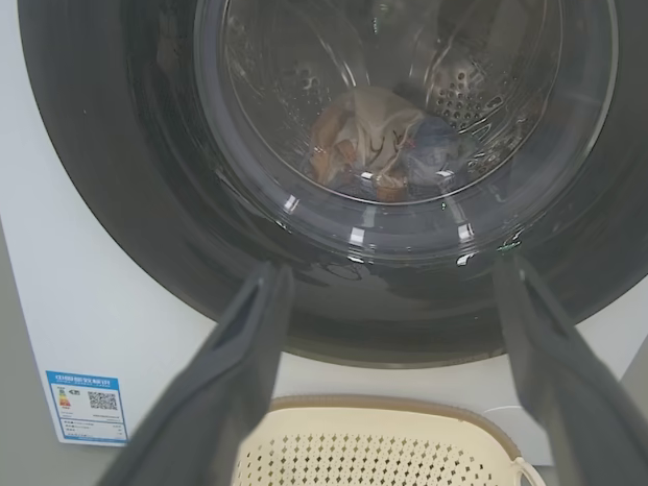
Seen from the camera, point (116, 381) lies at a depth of 0.533 metres.
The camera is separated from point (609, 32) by 0.298 metres.
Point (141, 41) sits 0.329 metres from the camera.
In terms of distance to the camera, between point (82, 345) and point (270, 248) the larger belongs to point (82, 345).
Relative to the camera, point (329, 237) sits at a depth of 0.436 metres.
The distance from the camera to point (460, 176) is 0.489 metres.
